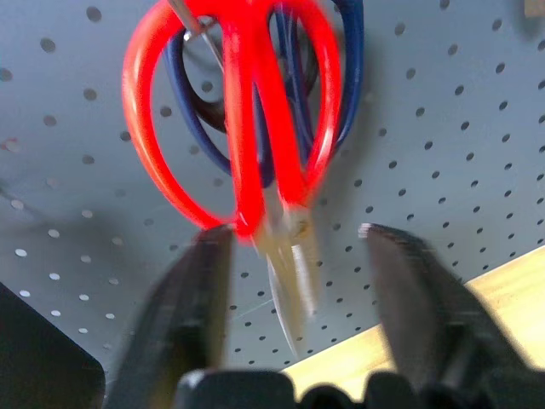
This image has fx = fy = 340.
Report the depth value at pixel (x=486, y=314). 7.1 centimeters
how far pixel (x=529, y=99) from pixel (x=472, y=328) 22.7 centimeters
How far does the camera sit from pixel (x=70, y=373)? 19.3 centimeters
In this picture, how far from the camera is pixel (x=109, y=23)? 15.8 centimeters
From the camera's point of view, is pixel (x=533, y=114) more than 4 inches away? yes
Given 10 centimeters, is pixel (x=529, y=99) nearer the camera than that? no
